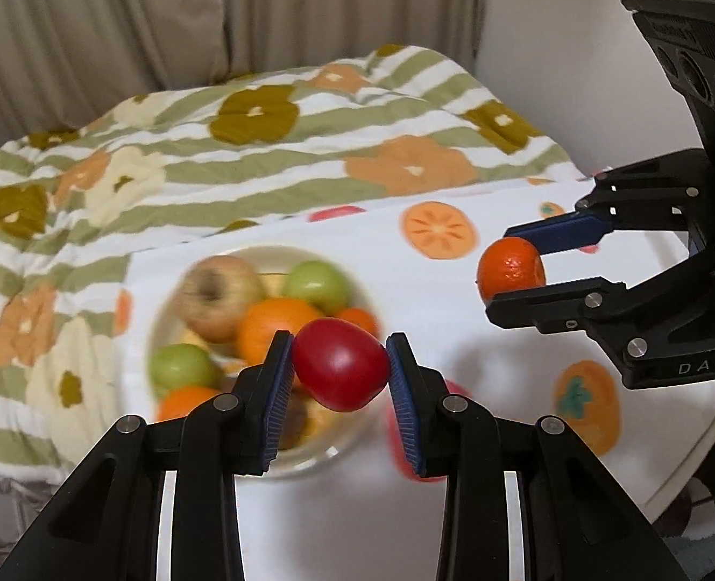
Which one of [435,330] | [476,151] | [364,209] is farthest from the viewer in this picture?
[476,151]

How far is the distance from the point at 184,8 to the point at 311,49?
52.5cm

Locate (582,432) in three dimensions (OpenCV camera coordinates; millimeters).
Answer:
(196, 129, 220)

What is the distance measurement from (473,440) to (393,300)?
0.230 metres

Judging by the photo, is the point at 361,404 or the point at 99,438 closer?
the point at 361,404

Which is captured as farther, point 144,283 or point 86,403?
point 86,403

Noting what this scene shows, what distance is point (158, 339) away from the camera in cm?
23.8

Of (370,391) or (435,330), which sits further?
(435,330)

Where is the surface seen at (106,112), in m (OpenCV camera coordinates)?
(-0.987, -0.674, 0.875)

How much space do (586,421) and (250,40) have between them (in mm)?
1316

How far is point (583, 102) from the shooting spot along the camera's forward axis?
2.362ft

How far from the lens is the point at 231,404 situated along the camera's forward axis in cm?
7.6

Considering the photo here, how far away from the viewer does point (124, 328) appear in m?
0.263

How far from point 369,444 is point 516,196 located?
337 mm

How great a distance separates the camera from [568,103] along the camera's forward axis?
0.779 metres

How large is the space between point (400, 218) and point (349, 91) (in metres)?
0.726

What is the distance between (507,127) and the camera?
74.7 centimetres

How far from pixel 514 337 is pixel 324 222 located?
22.5 cm

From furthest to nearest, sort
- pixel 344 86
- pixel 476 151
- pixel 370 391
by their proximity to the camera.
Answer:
pixel 344 86, pixel 476 151, pixel 370 391

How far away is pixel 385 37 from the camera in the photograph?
102.6cm

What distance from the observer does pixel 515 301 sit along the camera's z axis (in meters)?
0.125

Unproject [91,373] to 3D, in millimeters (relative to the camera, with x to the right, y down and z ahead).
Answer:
(-450, 158, 419)

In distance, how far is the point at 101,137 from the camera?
2.599ft
